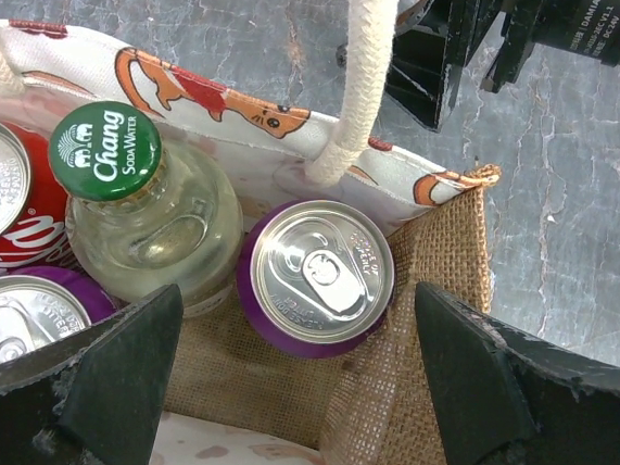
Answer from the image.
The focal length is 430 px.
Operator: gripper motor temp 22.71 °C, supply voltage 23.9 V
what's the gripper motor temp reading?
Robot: The gripper motor temp is 22.71 °C.
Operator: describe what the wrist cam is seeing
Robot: An open woven bag with a rope handle holds drink cans and a glass bottle, with dark gripper fingers at the bottom of the view and some black hardware on a grey surface beyond.
Operator: Quick one: the spot at column 88, row 380 or the purple can at column 320, row 276, which is farther out from the camera? Format: JSON
Robot: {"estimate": "purple can at column 320, row 276"}
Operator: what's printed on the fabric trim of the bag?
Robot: It has orange-brown cartoon animals on a pale background.
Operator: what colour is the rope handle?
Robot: The rope handle is off-white.
